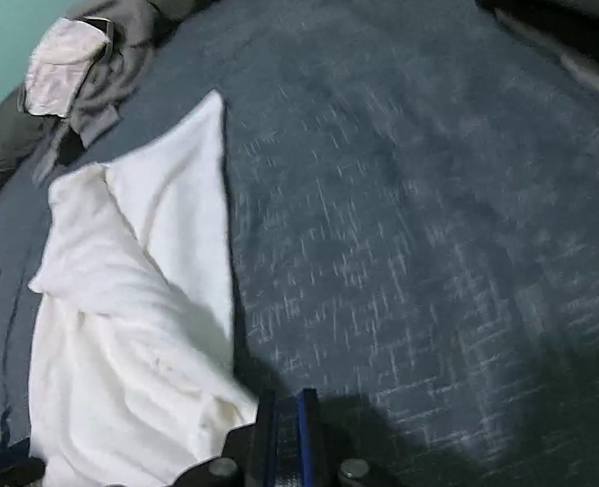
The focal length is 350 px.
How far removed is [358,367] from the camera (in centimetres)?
14.0

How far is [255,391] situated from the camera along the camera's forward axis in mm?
155

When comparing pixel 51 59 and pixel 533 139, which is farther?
pixel 51 59

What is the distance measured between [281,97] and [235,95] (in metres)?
0.07

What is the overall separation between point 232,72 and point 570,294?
39.4cm

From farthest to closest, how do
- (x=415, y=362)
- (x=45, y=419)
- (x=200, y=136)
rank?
(x=200, y=136) > (x=45, y=419) > (x=415, y=362)

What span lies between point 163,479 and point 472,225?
0.20 metres

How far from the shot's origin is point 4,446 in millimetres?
242

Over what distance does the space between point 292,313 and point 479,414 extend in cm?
9.9

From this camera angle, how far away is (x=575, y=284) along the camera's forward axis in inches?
4.47

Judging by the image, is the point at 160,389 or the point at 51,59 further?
the point at 51,59

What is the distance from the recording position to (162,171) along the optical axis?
290mm

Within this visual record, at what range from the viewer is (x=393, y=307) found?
0.488 feet

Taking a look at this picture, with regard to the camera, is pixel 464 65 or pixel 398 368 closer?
pixel 398 368

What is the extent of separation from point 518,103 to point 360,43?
17.2 cm

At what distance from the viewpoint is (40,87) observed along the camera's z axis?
2.167ft

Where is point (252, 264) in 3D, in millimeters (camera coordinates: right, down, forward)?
(-27, 12, 201)

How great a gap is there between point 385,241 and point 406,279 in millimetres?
24

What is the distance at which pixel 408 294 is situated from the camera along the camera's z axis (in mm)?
149

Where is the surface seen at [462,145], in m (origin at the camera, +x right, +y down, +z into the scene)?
(0.091, -0.059, 0.180)

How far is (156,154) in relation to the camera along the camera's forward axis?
1.031 feet

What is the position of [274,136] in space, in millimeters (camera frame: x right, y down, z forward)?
(-18, -82, 261)

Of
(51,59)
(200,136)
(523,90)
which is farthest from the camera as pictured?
(51,59)
